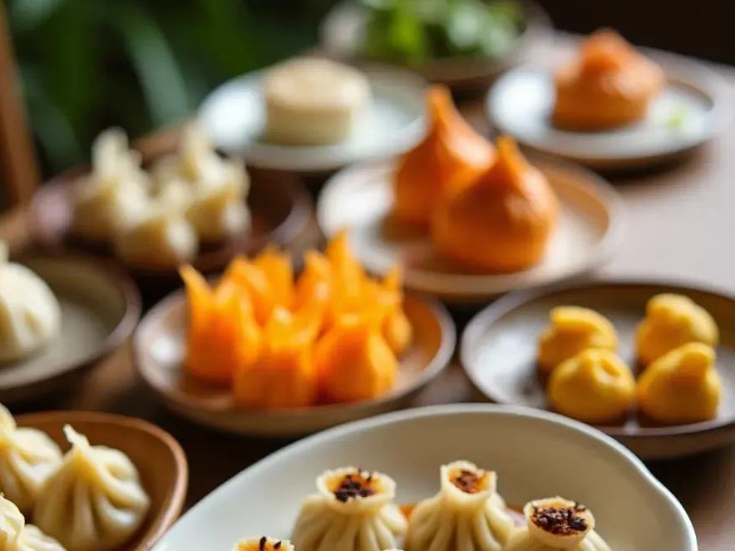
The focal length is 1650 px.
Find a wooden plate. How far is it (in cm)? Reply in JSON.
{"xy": [278, 422], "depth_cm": 81.3}
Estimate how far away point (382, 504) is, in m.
0.73
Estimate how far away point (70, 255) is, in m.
0.96
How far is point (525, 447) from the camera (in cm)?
77.2
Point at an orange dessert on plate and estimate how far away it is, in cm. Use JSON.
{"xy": [438, 160], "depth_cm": 98.2}
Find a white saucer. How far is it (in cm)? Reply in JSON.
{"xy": [363, 144], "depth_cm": 109.5}
